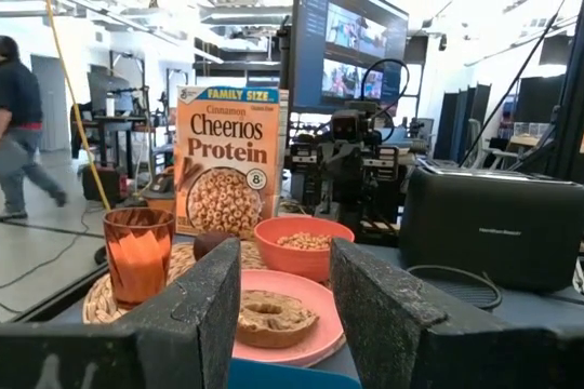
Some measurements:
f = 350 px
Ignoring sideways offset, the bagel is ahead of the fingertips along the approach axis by 22 cm.
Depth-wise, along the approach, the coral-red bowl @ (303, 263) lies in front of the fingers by 32 cm.
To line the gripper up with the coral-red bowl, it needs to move 5 cm right.
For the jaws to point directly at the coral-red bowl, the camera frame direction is down.
